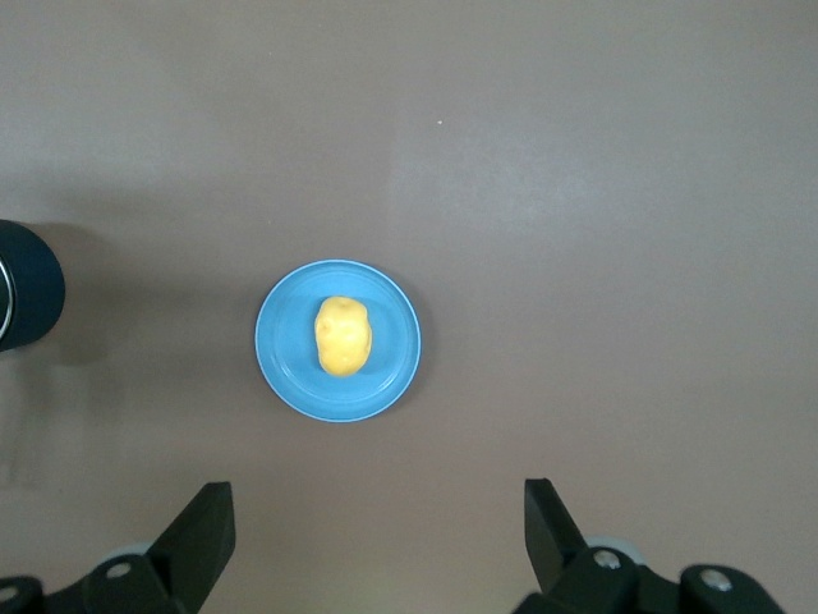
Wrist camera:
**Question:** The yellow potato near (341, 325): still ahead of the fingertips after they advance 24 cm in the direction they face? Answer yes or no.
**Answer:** yes

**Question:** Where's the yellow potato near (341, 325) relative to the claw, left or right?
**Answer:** left

